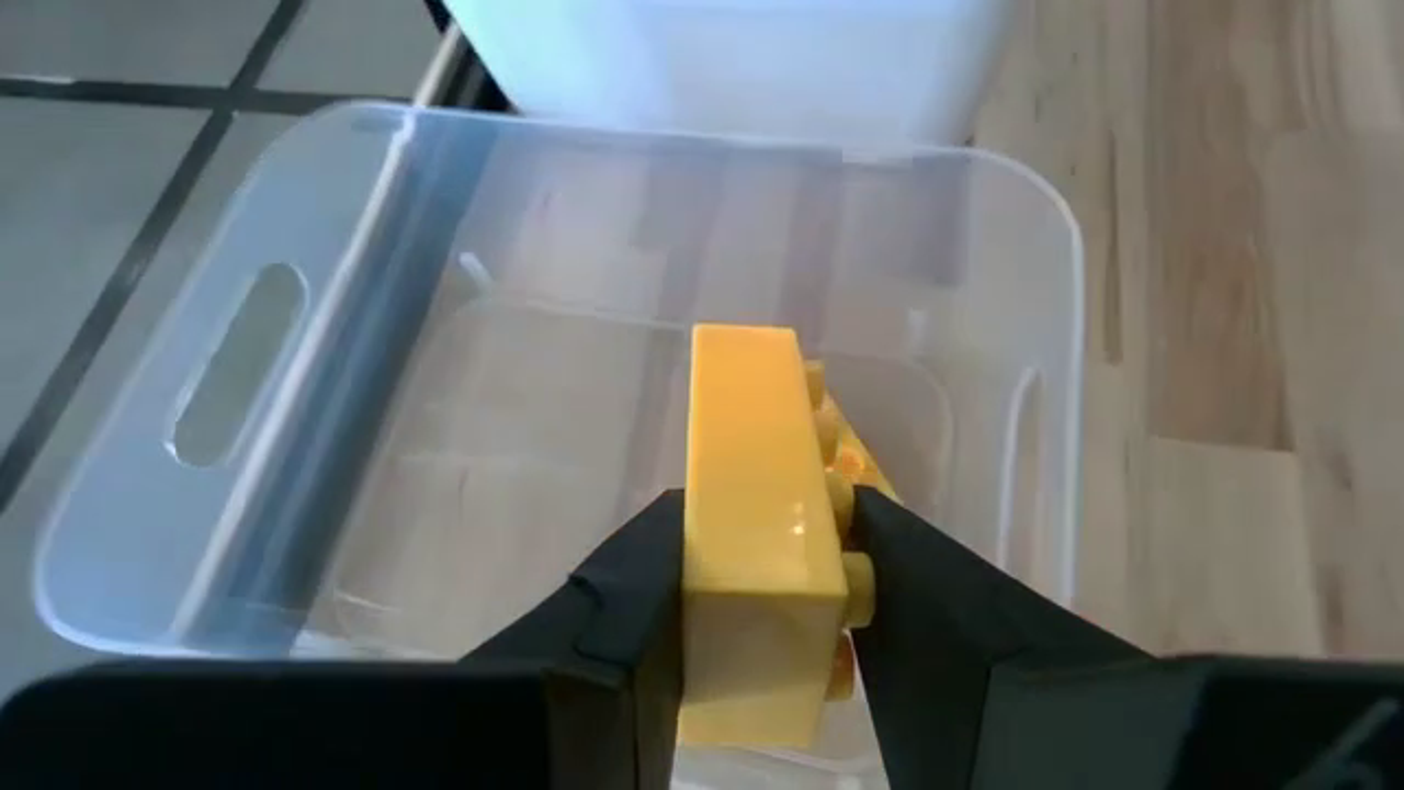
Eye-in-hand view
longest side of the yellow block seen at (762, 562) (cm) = 7.2
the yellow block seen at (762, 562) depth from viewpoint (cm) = 8.5
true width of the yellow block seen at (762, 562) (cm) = 1.9
